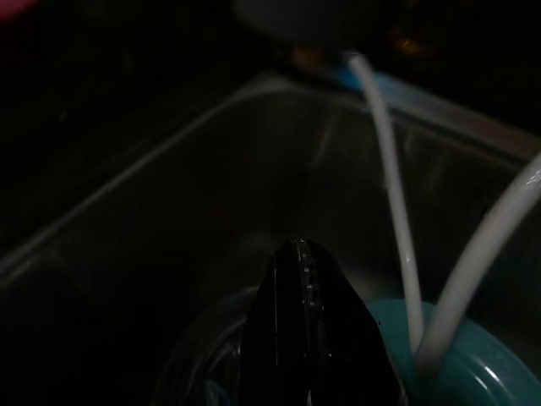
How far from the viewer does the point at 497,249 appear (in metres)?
0.11

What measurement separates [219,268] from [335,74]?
7.76 inches

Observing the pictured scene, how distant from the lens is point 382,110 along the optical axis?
24.4 centimetres

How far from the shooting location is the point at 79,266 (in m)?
0.17

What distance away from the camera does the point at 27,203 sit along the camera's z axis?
13.9 cm

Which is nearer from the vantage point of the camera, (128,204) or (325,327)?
(325,327)

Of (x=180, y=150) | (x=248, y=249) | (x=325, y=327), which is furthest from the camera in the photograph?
(x=248, y=249)

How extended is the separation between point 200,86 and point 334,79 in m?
0.11

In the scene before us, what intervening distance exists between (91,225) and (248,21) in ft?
0.59

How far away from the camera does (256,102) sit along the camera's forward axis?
258 mm

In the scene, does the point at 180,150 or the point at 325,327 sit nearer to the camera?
the point at 325,327

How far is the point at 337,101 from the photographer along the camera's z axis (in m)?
0.28

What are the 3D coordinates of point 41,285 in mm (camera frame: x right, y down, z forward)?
(-104, 41, 154)

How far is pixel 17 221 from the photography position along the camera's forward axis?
0.14m

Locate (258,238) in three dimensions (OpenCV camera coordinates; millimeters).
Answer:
(-11, 43, 334)

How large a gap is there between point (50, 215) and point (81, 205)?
0.047ft

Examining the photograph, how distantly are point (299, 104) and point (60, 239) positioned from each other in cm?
19.6

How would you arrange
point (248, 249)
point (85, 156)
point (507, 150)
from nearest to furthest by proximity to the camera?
1. point (85, 156)
2. point (507, 150)
3. point (248, 249)

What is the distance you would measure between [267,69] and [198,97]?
0.248ft

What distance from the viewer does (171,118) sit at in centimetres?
20.2

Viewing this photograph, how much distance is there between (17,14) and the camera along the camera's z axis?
16.3cm

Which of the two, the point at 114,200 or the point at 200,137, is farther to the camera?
the point at 200,137

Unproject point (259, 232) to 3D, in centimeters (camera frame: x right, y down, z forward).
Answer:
(-0.9, 3.6, 33.2)
